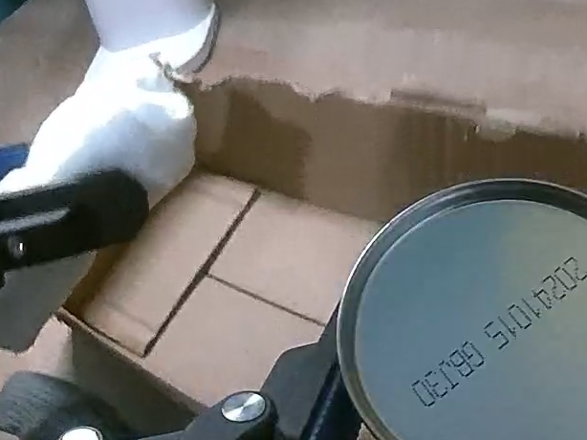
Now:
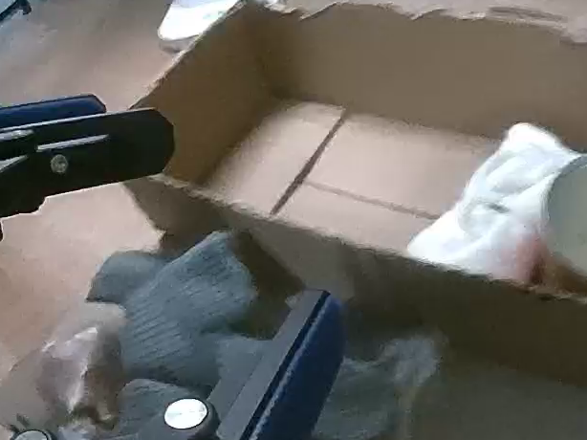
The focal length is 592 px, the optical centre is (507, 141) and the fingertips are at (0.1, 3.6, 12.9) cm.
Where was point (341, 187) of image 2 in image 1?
[242, 283]
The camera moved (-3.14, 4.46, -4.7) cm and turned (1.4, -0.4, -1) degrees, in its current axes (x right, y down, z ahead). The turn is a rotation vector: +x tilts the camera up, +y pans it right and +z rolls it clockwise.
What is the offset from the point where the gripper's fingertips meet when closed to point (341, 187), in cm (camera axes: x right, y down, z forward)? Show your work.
Same point in image 1: (242, 283)
Lens distortion: too large to triangulate
Depth by eye ≈ 27.8 cm
Right of the camera ≈ -8.0 cm
Down from the camera ≈ 2.2 cm
Offset = (right, down, depth) − fingertips = (-8.0, 2.2, 27.8) − (0.1, 3.6, 12.9) = (-8.1, -1.4, 14.9) cm
Would the fingertips close on that exact spot? no
